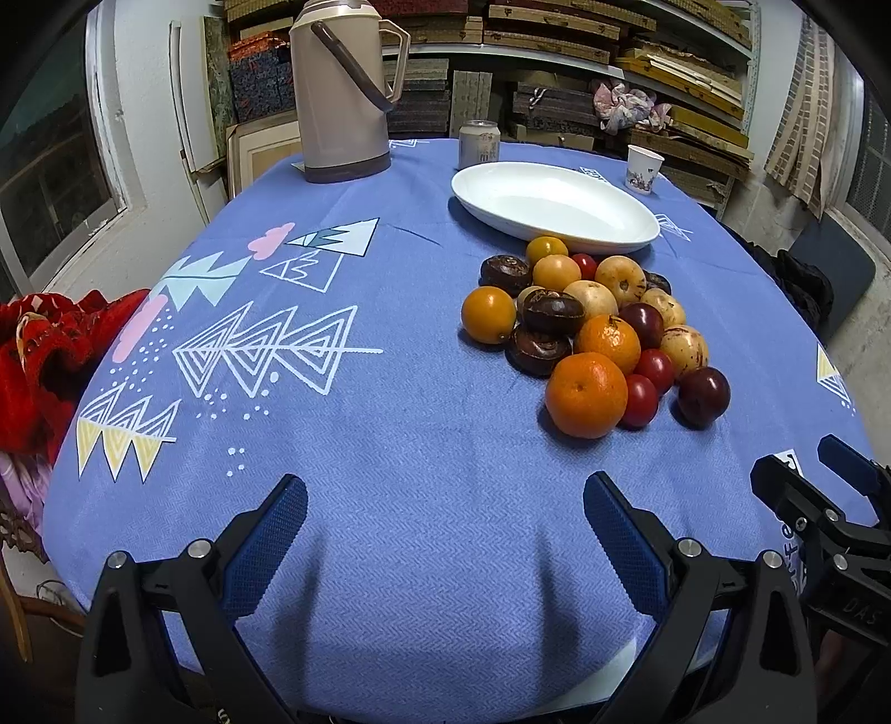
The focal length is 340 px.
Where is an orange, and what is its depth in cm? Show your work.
Location: (586, 395)
Opposite edges: (586, 352), (586, 438)
Span in pixels = 438 − 352 = 86 px
Real span ≈ 4.6 cm
Depth = focal length × real span / span in pixels = 340 × 4.6 / 86 = 18.2 cm
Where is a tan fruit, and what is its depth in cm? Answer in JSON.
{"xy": [669, 307], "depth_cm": 23.0}
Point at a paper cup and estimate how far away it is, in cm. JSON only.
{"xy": [645, 164], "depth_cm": 44.8}
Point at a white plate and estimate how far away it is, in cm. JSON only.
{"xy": [527, 202], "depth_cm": 39.5}
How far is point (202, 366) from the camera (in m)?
0.223
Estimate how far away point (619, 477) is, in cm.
17.3
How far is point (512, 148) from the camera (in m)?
0.604
